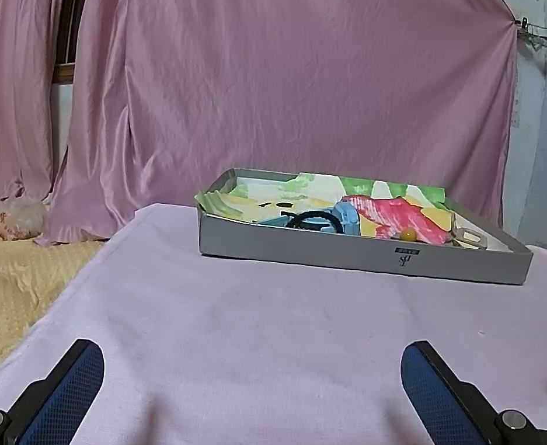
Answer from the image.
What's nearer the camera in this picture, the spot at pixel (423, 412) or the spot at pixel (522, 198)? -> The spot at pixel (423, 412)
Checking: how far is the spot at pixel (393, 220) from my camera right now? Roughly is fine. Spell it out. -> Forty-seven centimetres
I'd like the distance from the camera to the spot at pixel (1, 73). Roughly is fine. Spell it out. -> One hundred thirteen centimetres
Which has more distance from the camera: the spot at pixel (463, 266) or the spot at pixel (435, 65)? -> The spot at pixel (435, 65)
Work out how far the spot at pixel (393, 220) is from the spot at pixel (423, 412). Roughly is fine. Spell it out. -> Forty centimetres
